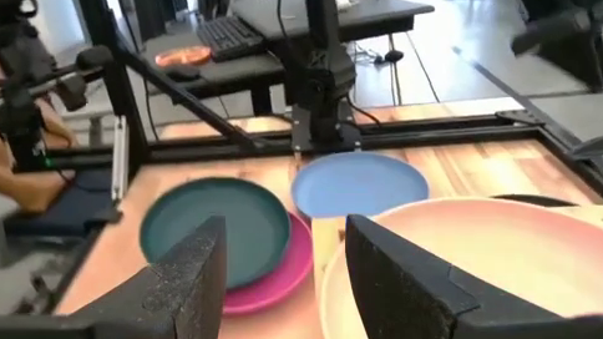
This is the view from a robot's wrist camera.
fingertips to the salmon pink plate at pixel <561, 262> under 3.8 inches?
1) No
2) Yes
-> 1)
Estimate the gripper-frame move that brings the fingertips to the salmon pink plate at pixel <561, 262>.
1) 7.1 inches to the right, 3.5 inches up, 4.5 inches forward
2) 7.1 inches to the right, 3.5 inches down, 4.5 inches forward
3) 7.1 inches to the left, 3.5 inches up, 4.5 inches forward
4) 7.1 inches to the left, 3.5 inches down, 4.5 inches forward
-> 2)
